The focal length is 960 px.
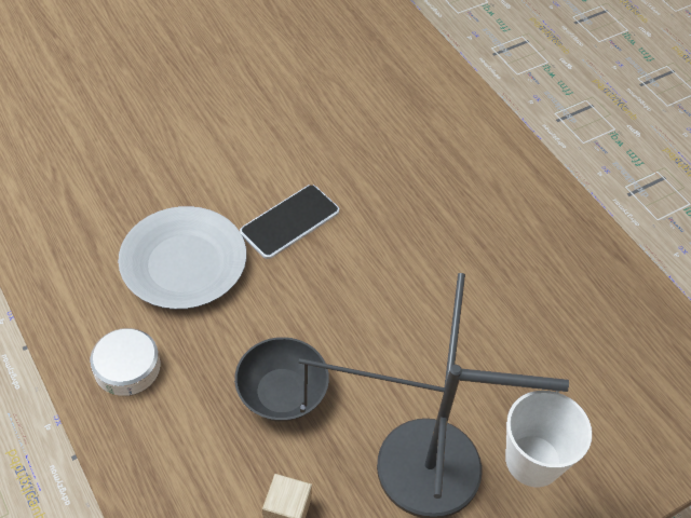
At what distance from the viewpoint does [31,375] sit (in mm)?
2209

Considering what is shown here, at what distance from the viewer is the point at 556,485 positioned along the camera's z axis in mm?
1174

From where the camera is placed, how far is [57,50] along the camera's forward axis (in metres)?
1.593

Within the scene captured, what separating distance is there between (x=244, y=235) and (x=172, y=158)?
19.4 cm

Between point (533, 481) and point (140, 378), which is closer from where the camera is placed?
point (533, 481)

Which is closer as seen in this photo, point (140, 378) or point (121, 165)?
point (140, 378)

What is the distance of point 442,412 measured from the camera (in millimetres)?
1046

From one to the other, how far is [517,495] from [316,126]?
2.167 ft

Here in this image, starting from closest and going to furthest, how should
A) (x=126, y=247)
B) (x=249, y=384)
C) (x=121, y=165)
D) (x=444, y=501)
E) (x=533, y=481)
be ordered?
(x=533, y=481) → (x=444, y=501) → (x=249, y=384) → (x=126, y=247) → (x=121, y=165)

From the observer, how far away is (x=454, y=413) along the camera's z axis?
48.26 inches

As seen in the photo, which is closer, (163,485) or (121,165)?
(163,485)

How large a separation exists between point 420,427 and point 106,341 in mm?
415

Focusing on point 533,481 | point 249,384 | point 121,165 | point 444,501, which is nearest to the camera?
point 533,481

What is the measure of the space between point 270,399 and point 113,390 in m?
0.197

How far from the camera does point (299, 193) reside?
142.1 cm

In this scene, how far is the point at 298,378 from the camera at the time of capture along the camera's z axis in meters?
1.242

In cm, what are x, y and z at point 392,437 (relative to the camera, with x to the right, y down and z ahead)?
(5.8, 22.2, 118.7)

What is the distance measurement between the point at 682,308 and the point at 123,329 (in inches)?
30.19

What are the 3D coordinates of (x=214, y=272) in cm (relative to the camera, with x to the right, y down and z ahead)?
(-18.3, 1.9, 133.5)

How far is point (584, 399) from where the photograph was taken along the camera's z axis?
124.6 cm

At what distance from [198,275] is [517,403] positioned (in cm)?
53.5

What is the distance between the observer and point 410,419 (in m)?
1.219

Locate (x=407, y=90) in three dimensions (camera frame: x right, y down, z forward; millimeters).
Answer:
(102, -278, 1573)
